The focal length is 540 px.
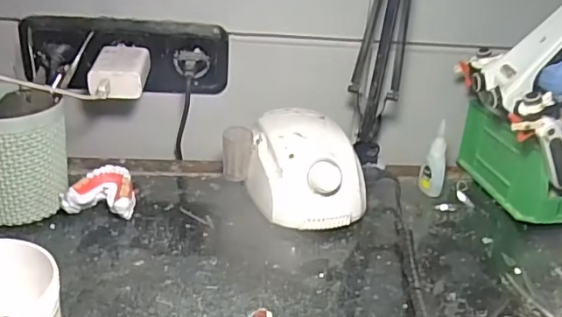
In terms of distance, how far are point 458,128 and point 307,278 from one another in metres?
0.32

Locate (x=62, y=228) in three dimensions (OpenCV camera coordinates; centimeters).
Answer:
(-20.2, 6.4, 50.4)

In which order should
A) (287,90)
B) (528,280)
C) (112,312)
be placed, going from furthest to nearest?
(287,90), (528,280), (112,312)

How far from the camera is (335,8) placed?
636mm

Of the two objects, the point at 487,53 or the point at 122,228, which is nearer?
the point at 122,228

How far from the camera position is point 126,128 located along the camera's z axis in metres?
0.65

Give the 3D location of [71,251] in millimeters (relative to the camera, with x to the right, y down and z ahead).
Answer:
(-182, 81, 473)

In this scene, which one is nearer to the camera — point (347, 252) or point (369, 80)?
point (347, 252)

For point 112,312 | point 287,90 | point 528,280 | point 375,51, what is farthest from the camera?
point 287,90

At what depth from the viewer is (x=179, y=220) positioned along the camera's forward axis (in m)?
0.53

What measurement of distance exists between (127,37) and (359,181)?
0.29 meters

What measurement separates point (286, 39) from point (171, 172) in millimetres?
200

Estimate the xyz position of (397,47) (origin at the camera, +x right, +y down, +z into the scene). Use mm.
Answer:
(122, -116, 568)

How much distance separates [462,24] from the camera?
1418 millimetres

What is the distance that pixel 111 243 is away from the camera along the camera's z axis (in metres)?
0.49

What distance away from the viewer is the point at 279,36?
618mm

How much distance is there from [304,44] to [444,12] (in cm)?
92.8

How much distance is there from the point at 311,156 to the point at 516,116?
0.20 meters

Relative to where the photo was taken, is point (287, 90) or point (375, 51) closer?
point (375, 51)

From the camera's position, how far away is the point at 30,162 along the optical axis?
1.552 ft

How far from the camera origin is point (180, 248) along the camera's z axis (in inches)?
19.25

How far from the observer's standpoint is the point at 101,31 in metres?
0.58

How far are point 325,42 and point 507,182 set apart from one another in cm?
25.5
